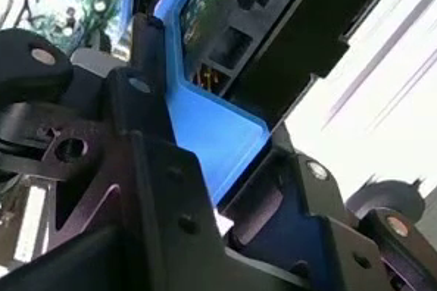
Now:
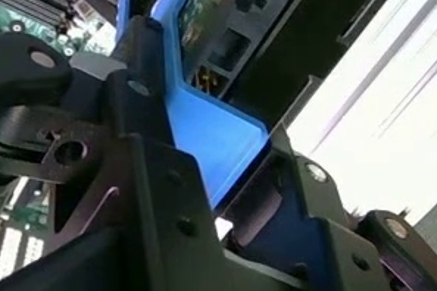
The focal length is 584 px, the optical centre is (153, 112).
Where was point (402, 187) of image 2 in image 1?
[419, 153]
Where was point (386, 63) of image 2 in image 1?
[408, 27]
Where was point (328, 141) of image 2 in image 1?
[349, 105]
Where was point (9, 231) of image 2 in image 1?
[33, 189]
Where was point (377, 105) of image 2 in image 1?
[398, 69]
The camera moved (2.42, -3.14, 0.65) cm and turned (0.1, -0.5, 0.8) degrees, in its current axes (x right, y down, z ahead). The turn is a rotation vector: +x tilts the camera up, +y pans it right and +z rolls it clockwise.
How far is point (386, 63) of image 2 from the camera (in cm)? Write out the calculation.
In image 1: (408, 27)
Lens distortion: small
With the camera's turn undone = (408, 27) rotated by (-0.1, 0.5, -0.8) degrees = (413, 24)
Shift in y = 24 − 63 = -39 px
Pixels from centre = 24 − 112 = -88 px
Depth = (focal length × move down − pixels from centre × move ahead) / shift = (584 × (-3.14) − (-88) × 0.65) / (-39) = (-1833.76 − (-57.2)) / (-39) = -1776.56 / (-39) = 45.6 cm
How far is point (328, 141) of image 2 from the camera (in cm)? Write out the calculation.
In image 1: (349, 105)
Lens distortion: small
With the camera's turn undone = (349, 105) rotated by (-0.1, 0.5, -0.8) degrees = (355, 103)
Shift in y = 103 − 141 = -38 px
Pixels from centre = 103 − 112 = -9 px
Depth = (focal length × move down − pixels from centre × move ahead) / shift = (584 × (-3.14) − (-9) × 0.65) / (-38) = (-1833.76 − (-5.85)) / (-38) = -1827.91 / (-38) = 48.1 cm
